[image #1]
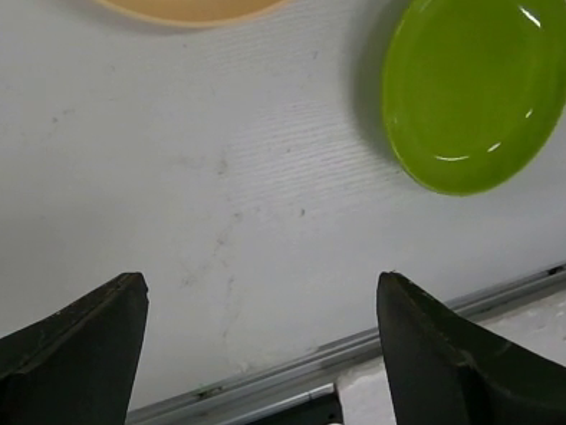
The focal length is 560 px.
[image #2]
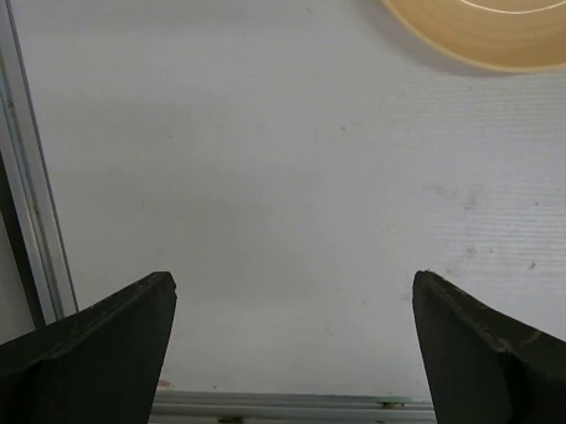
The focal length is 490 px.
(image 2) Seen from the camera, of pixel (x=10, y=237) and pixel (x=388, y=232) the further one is pixel (x=10, y=237).
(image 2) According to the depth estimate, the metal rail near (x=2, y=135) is 348 mm from the camera.
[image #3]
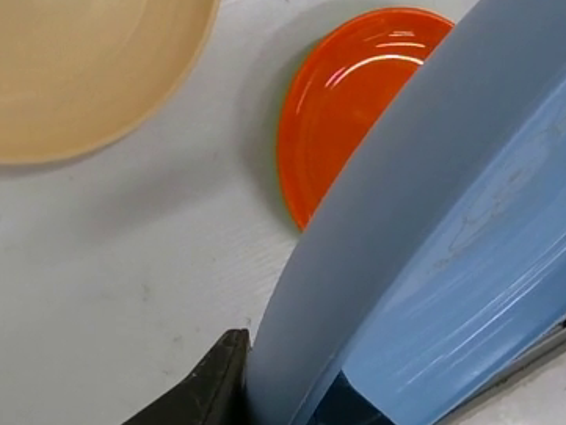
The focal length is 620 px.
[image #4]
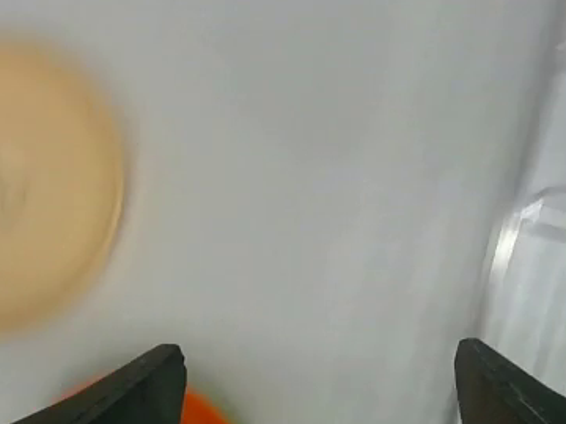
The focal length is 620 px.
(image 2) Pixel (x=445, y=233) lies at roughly 318 mm from the camera.
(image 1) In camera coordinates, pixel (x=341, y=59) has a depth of 334 mm.
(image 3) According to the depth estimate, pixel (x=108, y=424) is 345 mm from the camera.
